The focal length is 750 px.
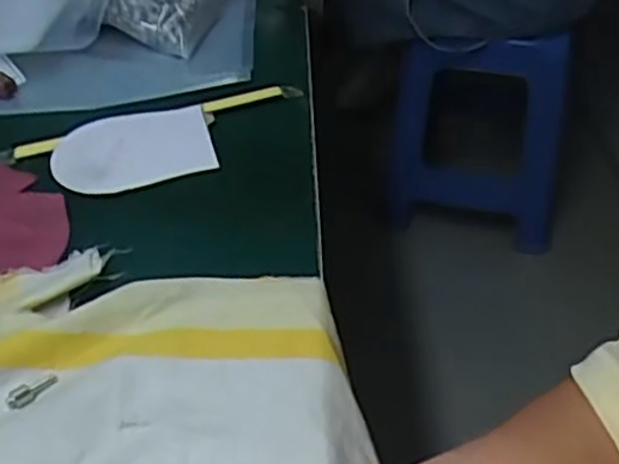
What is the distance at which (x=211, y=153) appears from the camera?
467 mm

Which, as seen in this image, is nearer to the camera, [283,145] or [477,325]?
[283,145]

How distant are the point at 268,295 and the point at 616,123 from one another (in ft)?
4.133

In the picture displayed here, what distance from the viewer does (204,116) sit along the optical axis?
0.490 metres

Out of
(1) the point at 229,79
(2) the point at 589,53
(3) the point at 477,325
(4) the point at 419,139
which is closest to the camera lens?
(1) the point at 229,79

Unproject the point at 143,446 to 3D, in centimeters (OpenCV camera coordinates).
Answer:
(-6.9, 8.9, 31.2)

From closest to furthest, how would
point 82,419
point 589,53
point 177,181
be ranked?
point 82,419 → point 177,181 → point 589,53

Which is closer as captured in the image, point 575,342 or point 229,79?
point 229,79

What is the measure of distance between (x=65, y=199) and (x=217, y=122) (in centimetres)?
11.0

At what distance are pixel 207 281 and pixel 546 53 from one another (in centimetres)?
107.4

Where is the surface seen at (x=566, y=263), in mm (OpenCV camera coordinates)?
(549, 68, 1583)

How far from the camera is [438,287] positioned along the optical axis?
163.8 centimetres

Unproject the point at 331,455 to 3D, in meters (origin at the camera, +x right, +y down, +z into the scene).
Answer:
(0.009, 0.093, 0.310)

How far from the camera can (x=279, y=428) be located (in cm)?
31.4

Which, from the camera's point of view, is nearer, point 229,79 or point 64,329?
point 64,329

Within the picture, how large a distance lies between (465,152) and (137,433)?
1272 millimetres

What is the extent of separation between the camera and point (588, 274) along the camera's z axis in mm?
1604

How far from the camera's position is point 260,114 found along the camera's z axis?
1.631 ft

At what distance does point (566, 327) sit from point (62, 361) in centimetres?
151.8

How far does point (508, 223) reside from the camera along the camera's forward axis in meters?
1.558

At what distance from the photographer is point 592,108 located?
1410 millimetres

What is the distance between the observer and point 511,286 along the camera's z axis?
162.0 centimetres

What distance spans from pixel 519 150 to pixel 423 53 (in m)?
0.291
